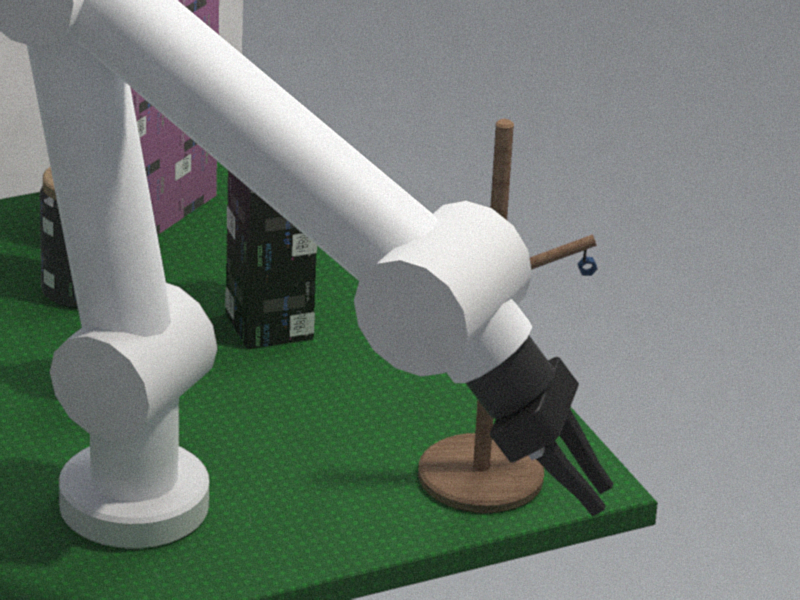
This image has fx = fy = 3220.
(1) How much further away from here is point (185, 0) than point (137, 372)? Measure in meters.
Solution: 0.49 metres
(2) Of point (466, 514) and point (435, 264), is the latter farther from the camera? (yes/no)
Solution: No
(3) Depth estimate for point (112, 446), please. Measure in meters.
Solution: 2.95 metres
(4) For this image, determine the depth of the box @ (267, 272). Measure in meters.
Solution: 3.24 metres
(5) Relative to the camera, is point (63, 418) nearer than point (153, 11)? (yes/no)
Solution: No
